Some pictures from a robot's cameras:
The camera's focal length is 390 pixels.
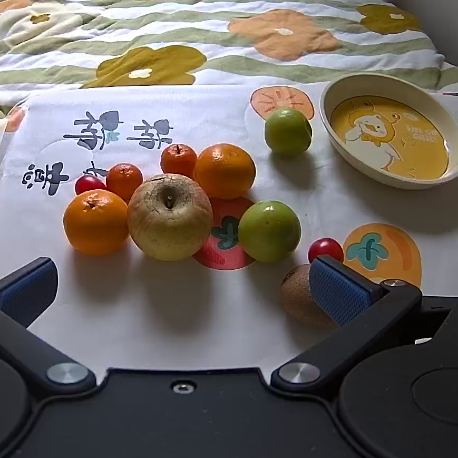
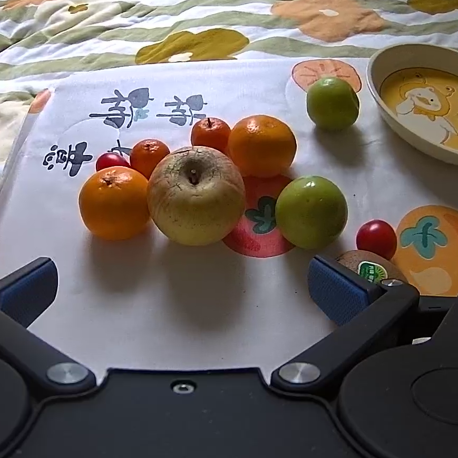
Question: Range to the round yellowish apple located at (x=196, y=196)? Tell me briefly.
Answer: Looks like 26.3cm.

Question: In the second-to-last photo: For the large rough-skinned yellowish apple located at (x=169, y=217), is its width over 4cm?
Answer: Yep.

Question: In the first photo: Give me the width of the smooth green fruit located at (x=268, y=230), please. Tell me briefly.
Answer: 5.3cm, roughly.

